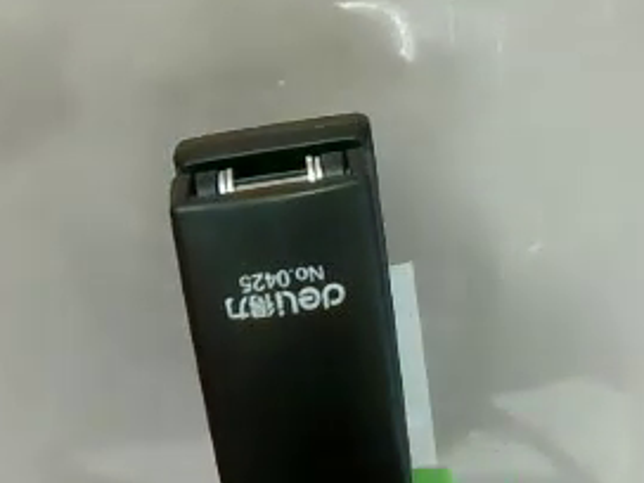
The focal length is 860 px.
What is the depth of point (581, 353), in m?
0.182
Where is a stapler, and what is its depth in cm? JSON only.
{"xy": [297, 424], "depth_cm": 11.4}
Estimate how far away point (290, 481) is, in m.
0.116
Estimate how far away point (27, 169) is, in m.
0.153
